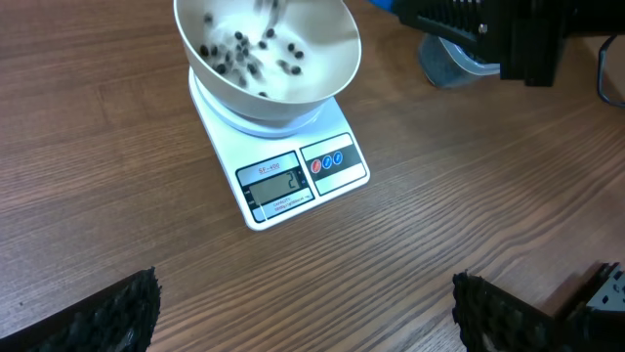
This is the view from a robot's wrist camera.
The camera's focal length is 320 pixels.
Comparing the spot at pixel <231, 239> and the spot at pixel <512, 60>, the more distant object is the spot at pixel <231, 239>.
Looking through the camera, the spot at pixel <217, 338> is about 11 inches away.
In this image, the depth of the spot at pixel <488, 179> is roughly 18 inches.
